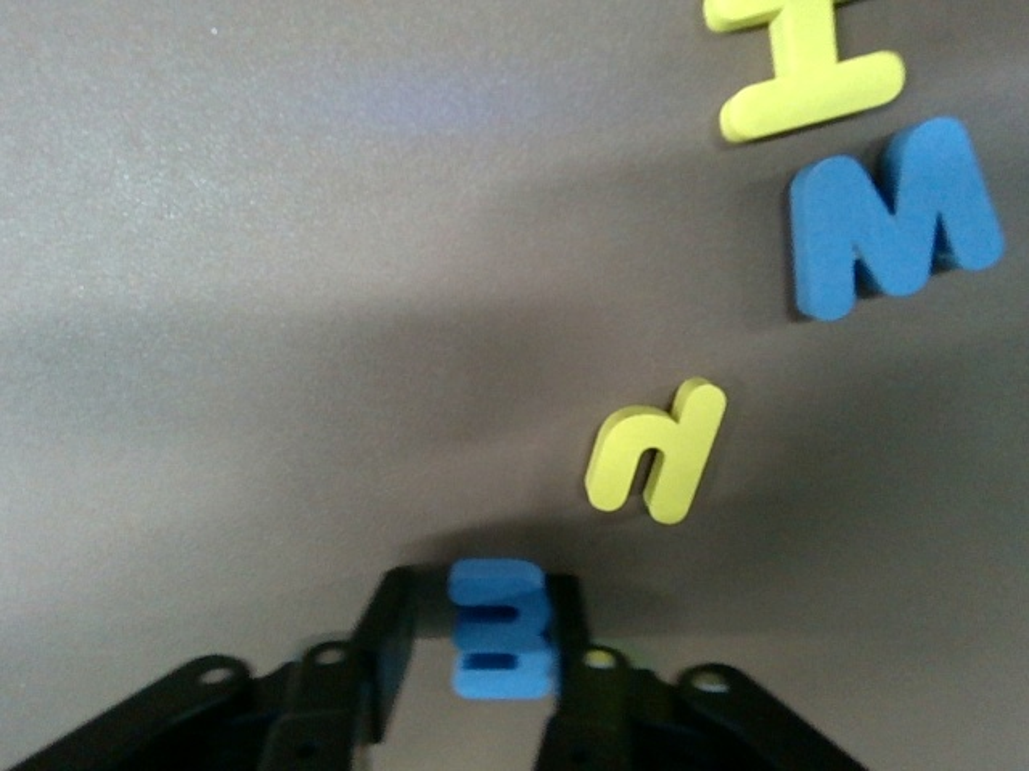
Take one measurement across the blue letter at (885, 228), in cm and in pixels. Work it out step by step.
Real size ≈ 2.6 cm
Endpoints: (867, 174), (908, 293)
Size in pixels = sqrt((908 - 867)^2 + (293 - 174)^2) = 126 px
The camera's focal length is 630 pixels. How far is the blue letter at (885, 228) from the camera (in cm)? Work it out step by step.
Distance from the camera = focal length * real size / size in pixels = 630 * 2.6 / 126 = 13.0 cm
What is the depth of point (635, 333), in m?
0.136
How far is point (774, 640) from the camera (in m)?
0.158
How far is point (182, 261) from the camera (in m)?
0.133
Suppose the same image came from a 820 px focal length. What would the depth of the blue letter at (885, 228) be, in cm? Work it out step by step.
Distance from the camera = focal length * real size / size in pixels = 820 * 2.6 / 126 = 16.9 cm
